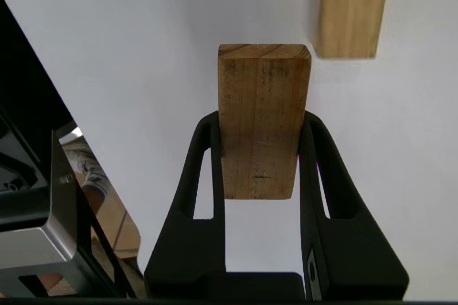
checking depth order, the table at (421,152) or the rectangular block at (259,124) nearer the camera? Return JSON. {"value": "rectangular block"}
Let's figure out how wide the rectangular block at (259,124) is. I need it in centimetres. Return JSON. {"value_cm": 3.2}
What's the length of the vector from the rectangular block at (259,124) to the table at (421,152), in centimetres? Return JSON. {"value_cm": 20.2}
